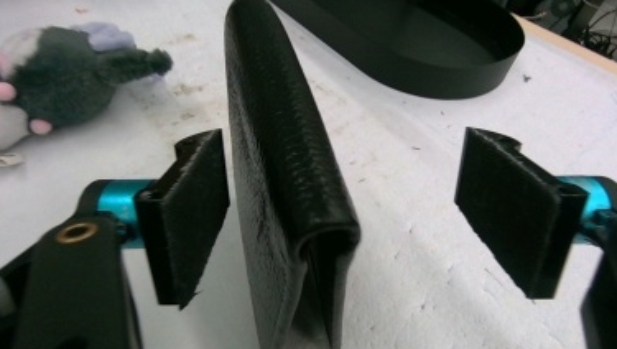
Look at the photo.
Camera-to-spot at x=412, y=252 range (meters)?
0.190 m

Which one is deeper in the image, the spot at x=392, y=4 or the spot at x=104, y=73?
the spot at x=392, y=4

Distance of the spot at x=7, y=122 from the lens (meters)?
0.200 m

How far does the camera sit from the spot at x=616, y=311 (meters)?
0.065 m

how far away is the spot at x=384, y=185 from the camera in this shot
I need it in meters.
0.219 m

